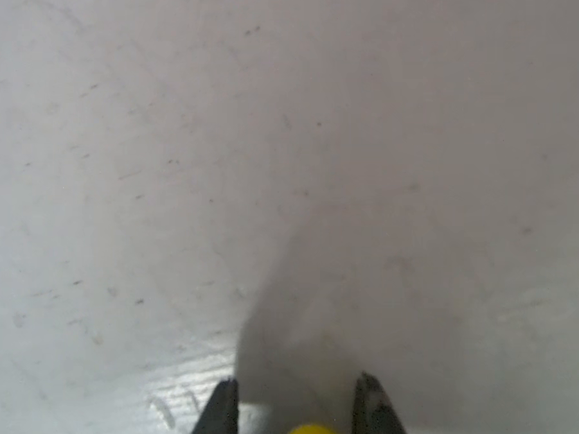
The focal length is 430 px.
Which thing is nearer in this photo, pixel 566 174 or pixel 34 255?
pixel 566 174

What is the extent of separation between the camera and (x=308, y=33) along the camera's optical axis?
3.13 inches

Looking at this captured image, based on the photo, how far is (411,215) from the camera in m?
0.088

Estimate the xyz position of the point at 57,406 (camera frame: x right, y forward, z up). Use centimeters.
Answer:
(-5.6, 11.3, -4.2)

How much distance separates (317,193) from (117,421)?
7.2 centimetres

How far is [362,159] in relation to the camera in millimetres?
86

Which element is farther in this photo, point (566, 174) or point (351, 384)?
point (351, 384)

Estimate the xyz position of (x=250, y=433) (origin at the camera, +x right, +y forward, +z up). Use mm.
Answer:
(-9, 109, -46)

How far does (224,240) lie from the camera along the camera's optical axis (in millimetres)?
95

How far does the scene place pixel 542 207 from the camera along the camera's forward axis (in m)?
0.083

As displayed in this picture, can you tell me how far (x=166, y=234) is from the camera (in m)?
0.096

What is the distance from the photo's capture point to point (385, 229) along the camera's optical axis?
8.9 cm

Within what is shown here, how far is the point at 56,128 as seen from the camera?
9.2cm

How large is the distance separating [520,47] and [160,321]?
0.092 meters

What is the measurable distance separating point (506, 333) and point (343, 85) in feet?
0.191

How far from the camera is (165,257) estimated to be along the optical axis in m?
0.098

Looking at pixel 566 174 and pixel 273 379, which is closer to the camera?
pixel 566 174

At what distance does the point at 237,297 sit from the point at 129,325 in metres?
0.026

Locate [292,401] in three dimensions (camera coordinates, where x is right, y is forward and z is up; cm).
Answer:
(0.1, 10.5, -3.8)

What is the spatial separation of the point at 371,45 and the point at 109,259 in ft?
0.233
